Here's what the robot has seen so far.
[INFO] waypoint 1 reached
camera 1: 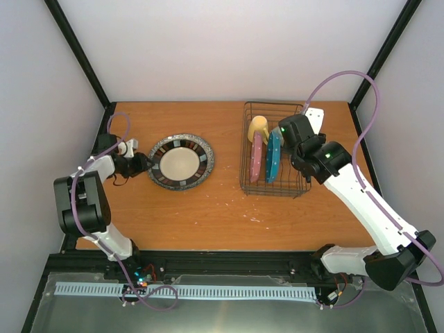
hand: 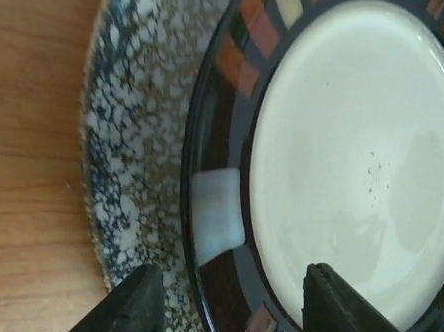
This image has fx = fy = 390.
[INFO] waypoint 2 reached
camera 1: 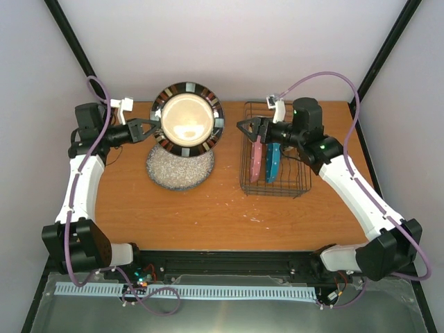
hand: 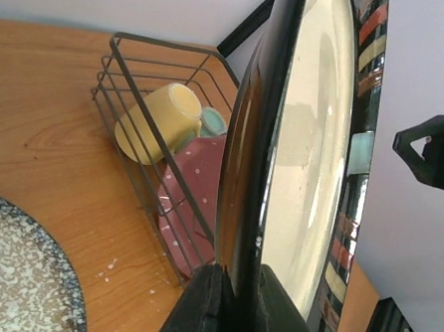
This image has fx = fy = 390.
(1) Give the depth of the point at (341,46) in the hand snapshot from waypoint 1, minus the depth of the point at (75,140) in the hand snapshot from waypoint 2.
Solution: -335 millimetres
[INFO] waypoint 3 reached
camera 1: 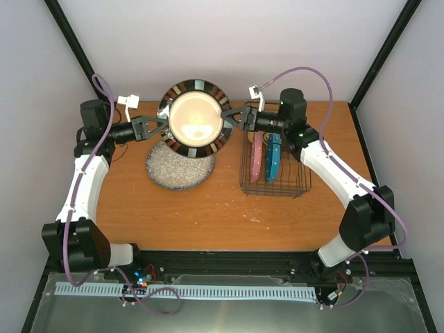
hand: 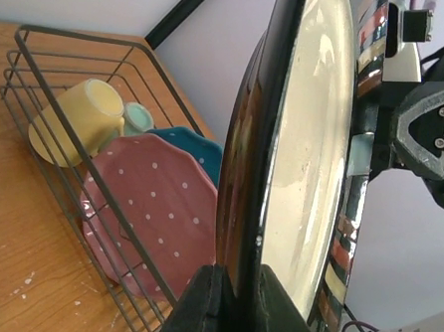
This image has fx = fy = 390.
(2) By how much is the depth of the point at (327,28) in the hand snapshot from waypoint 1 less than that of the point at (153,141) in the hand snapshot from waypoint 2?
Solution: 340 millimetres
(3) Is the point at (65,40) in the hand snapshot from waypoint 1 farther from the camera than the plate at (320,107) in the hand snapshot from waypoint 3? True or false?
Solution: false
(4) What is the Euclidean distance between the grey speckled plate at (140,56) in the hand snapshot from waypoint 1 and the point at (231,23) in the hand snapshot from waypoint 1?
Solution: 32 millimetres
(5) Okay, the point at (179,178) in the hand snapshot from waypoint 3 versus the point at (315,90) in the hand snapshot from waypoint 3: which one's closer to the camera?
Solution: the point at (315,90) in the hand snapshot from waypoint 3
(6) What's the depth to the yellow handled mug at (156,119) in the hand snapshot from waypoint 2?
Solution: 494 millimetres
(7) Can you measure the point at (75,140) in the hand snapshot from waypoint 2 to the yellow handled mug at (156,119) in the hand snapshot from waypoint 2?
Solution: 109 millimetres
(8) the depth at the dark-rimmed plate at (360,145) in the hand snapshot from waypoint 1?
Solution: 180 millimetres
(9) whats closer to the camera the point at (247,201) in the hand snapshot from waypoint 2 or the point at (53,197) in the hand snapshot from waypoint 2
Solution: the point at (247,201) in the hand snapshot from waypoint 2
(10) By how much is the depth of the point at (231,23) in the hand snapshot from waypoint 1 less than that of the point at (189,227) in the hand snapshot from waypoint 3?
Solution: 325 millimetres
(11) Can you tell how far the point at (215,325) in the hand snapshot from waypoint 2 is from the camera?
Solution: 68 millimetres
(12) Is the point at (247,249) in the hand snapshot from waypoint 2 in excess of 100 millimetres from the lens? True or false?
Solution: false
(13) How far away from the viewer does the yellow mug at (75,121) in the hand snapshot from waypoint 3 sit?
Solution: 452 millimetres
